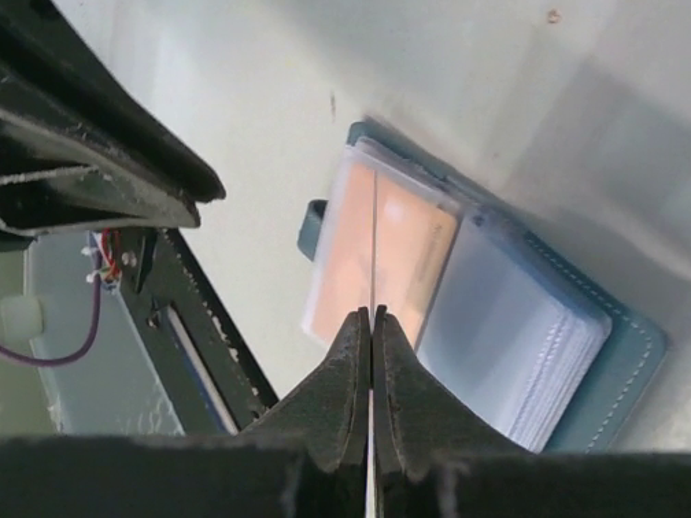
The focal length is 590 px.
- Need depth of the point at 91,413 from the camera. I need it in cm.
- 70.3 centimeters
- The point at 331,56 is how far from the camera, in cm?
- 26.9 centimeters
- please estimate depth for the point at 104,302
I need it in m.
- 0.600 meters
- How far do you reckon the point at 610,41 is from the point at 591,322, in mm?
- 82 millimeters
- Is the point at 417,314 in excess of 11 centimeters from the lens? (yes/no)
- yes
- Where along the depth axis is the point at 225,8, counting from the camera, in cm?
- 34.1 centimeters
